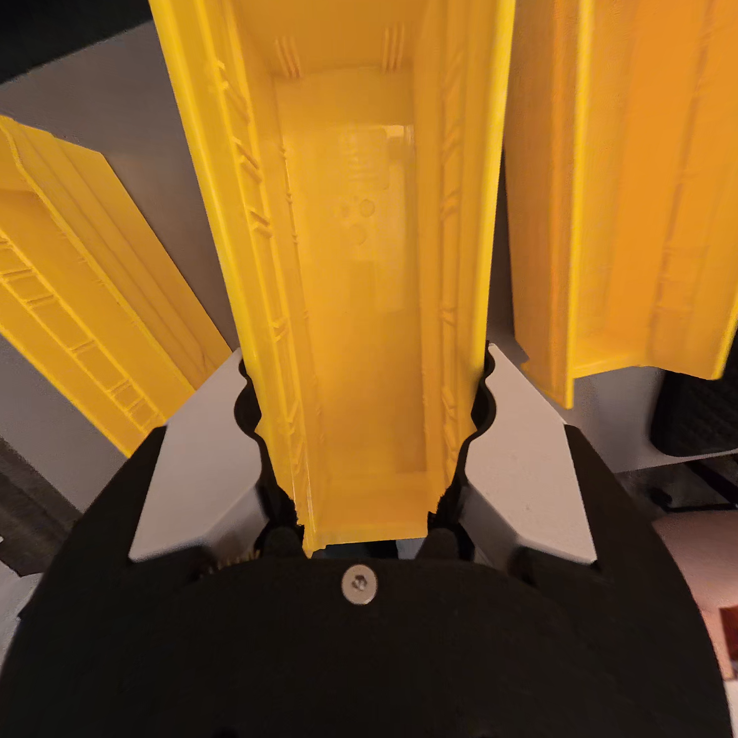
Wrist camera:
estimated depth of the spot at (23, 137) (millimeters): 195
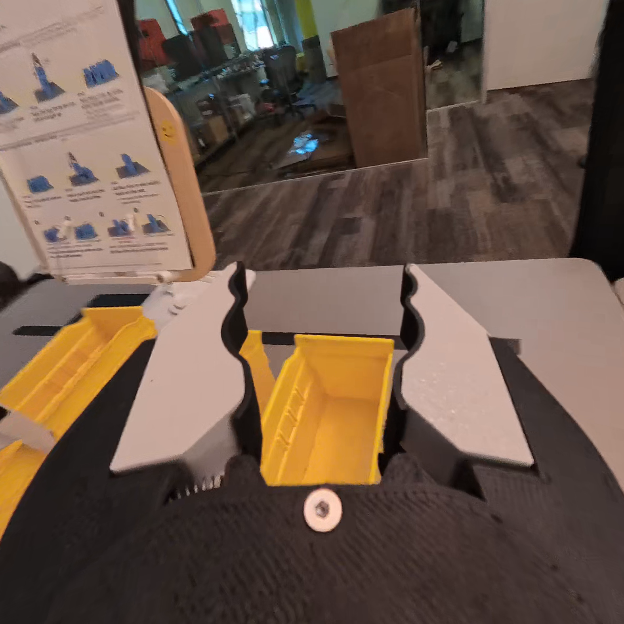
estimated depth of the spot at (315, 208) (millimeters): 2360
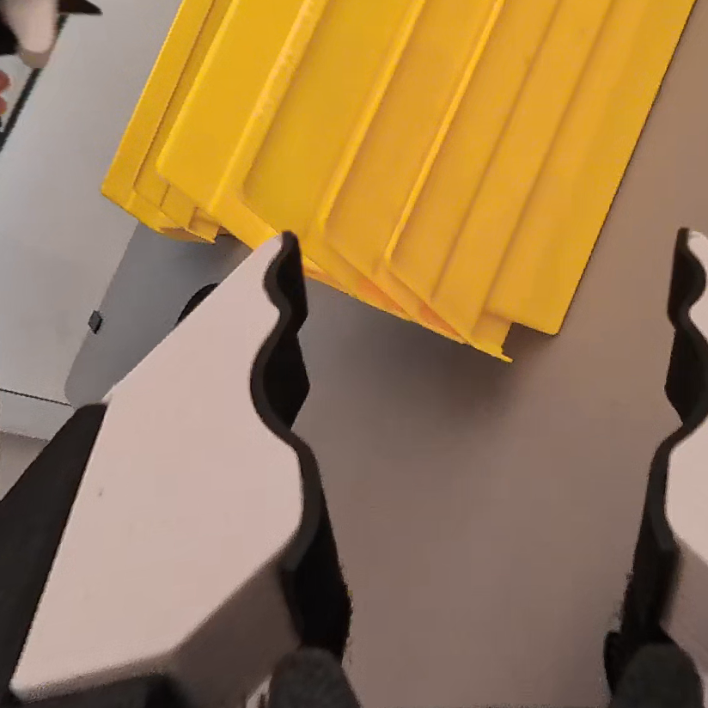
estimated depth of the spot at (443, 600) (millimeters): 307
